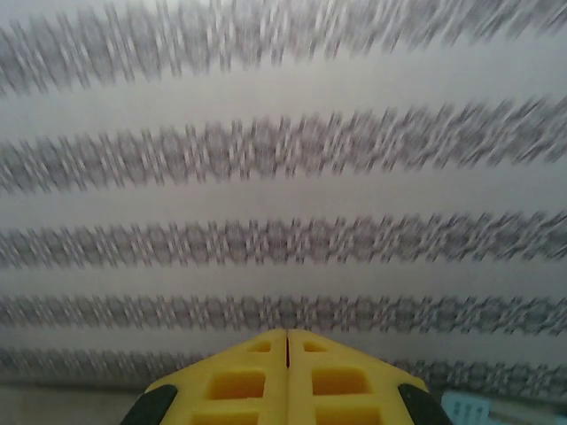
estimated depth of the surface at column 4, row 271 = 59 cm
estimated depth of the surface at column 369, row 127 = 40 cm
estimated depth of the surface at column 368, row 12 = 35 cm
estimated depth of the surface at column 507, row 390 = 56 cm
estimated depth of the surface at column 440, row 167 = 41 cm
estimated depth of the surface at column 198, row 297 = 56 cm
